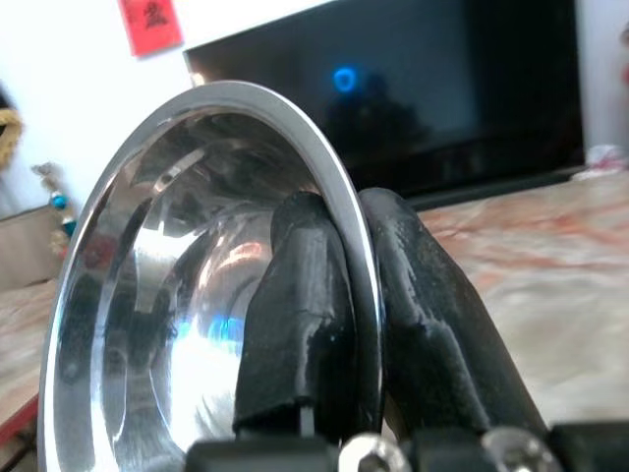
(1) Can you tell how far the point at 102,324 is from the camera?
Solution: Roughly 0.159 m.
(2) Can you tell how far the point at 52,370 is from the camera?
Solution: Roughly 0.147 m.
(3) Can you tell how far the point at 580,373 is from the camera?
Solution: Roughly 0.299 m.
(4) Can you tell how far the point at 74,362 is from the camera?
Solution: Roughly 0.152 m.
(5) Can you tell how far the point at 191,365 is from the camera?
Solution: Roughly 0.151 m.
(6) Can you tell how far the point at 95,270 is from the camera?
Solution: Roughly 0.157 m.
